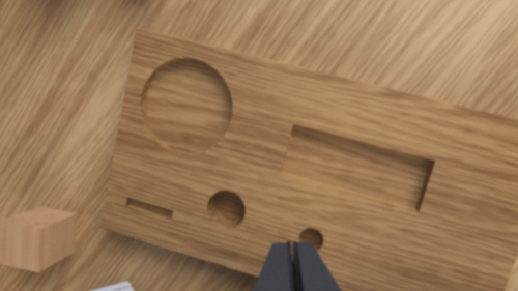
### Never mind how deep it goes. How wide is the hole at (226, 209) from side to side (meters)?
0.022

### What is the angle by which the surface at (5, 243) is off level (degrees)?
0

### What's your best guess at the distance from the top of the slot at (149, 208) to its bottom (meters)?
0.004

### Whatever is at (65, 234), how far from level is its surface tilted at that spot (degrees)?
90

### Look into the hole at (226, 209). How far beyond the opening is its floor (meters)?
0.013

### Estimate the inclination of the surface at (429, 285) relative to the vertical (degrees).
90

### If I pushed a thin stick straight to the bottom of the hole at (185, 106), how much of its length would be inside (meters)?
0.006

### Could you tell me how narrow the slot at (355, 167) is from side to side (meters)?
0.027

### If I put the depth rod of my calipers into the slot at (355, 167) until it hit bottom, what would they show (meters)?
0.006

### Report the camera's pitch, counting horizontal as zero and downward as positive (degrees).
77

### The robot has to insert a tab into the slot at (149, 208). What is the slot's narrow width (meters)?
0.006

